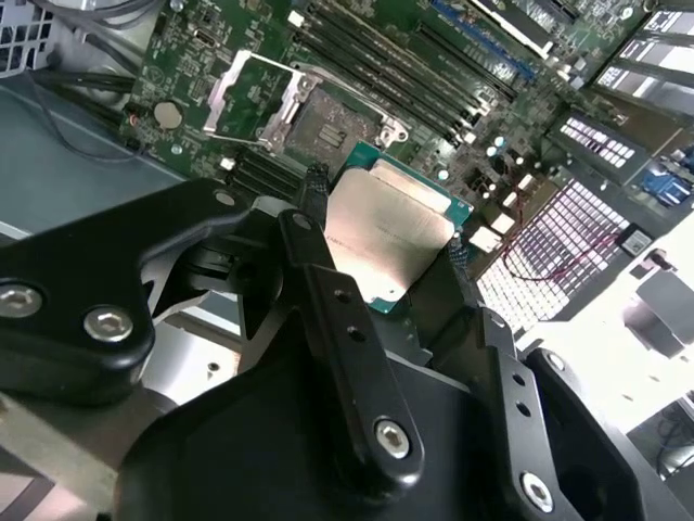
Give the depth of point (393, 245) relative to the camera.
Approximately 146 millimeters.
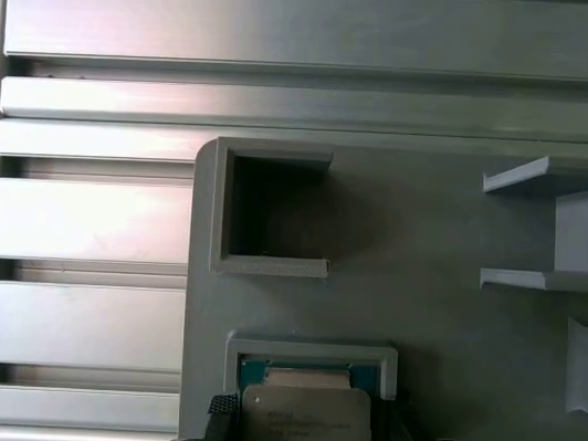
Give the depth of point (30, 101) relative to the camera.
Approximately 170 millimeters.
